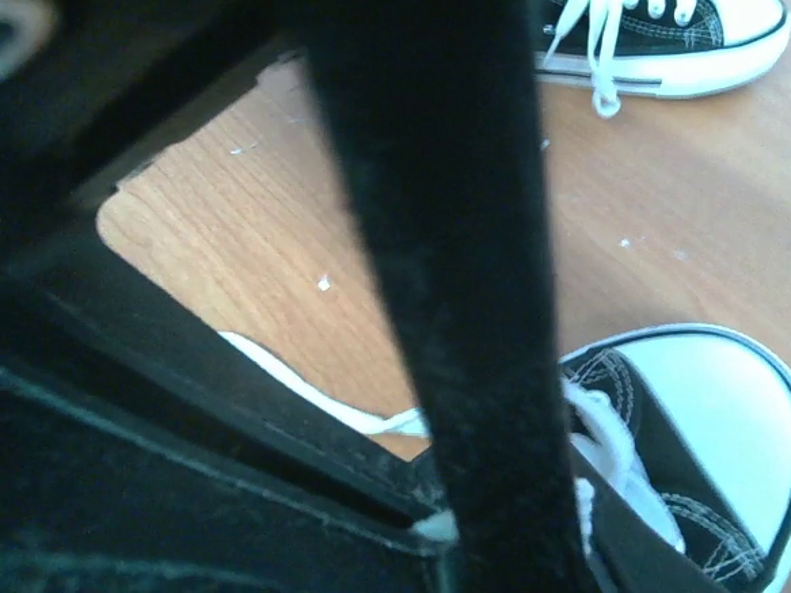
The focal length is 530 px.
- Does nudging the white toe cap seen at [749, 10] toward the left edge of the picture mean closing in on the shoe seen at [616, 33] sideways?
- yes
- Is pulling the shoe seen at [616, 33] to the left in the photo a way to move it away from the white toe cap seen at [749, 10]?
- yes
